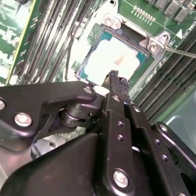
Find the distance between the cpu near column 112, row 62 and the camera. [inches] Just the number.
7.1
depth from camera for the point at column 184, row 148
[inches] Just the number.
4.2
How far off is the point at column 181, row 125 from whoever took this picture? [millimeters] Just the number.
198
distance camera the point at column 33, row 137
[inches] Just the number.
2.7
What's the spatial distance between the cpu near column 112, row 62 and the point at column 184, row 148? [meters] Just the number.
0.103
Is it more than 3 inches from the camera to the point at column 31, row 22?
Yes.
